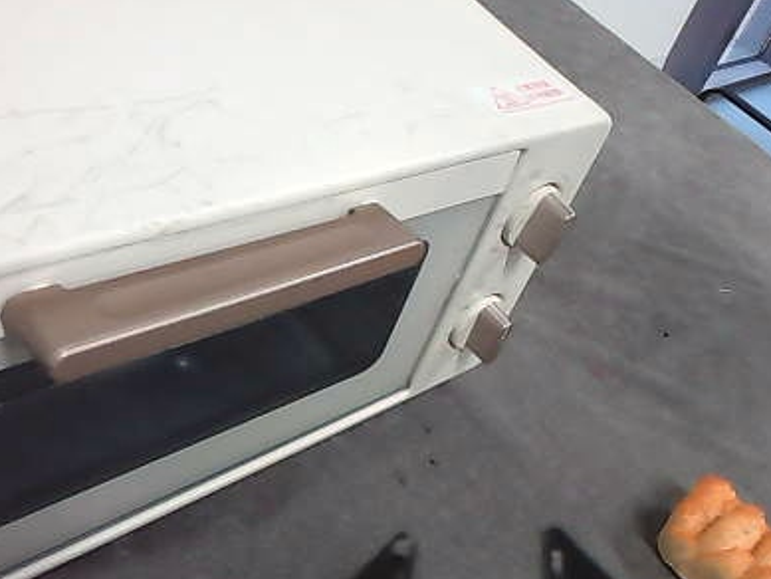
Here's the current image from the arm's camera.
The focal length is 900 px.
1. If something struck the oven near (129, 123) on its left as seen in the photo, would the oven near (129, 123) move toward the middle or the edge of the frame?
The middle.
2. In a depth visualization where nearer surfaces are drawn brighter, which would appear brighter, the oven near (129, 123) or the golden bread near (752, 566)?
The oven.
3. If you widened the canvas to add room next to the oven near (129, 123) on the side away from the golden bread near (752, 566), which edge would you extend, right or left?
Left.
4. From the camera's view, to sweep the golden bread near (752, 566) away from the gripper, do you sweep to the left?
No.
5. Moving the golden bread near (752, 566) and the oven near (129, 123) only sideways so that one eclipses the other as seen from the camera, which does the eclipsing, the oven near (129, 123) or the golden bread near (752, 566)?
The oven.
